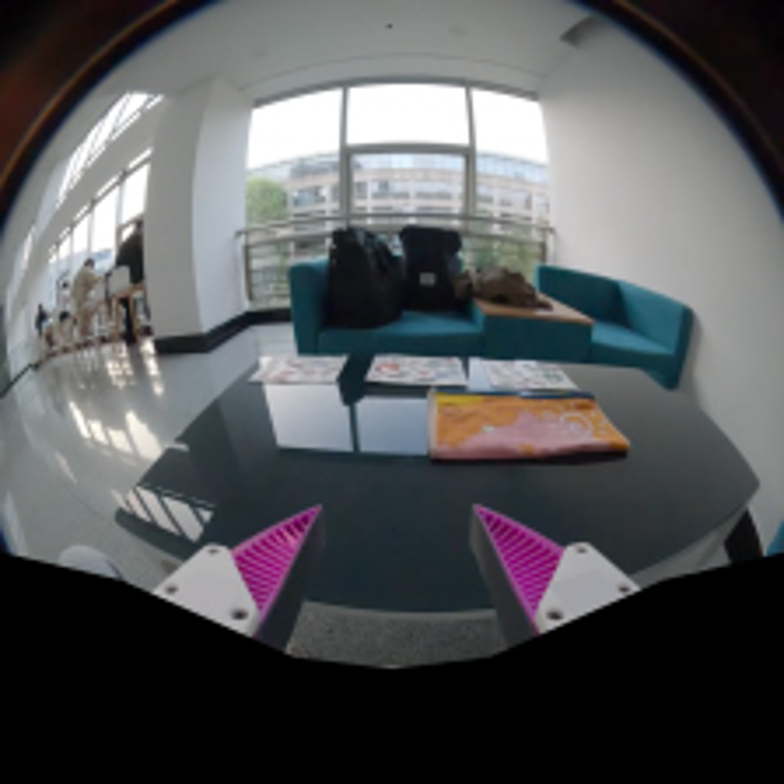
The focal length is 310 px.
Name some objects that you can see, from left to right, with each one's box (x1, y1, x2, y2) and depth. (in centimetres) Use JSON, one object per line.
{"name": "printed paper sheet", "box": [248, 357, 346, 385], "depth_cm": 70.6}
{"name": "teal sofa", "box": [290, 259, 592, 360], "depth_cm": 107.0}
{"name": "black backpack", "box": [326, 228, 402, 329], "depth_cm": 104.3}
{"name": "printed paper sheet", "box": [368, 354, 469, 385], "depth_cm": 69.2}
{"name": "black backpack", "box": [399, 224, 462, 312], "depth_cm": 136.4}
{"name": "brown bag", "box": [455, 266, 553, 308], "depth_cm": 107.3}
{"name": "printed paper sheet", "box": [483, 360, 578, 388], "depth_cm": 67.3}

